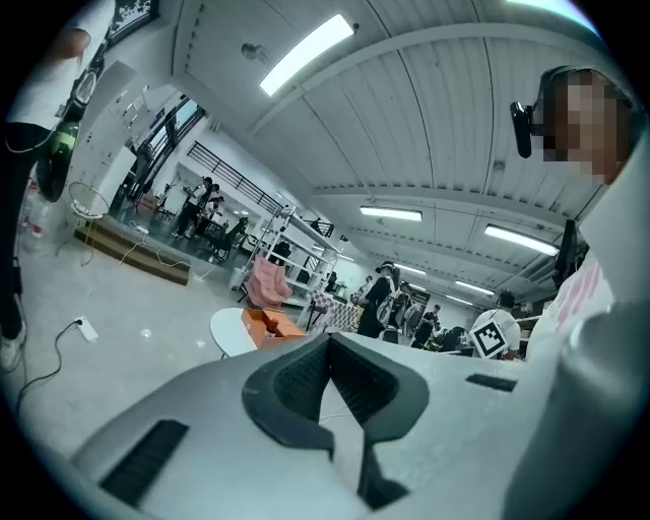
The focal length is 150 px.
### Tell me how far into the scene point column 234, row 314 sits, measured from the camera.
69.1 centimetres

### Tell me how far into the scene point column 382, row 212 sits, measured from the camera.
281.6 centimetres

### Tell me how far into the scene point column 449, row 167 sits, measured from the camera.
159.4 centimetres

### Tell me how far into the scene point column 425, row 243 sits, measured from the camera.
379.7 centimetres

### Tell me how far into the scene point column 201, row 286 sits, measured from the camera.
213.1 centimetres

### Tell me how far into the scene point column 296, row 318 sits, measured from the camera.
325.7 centimetres

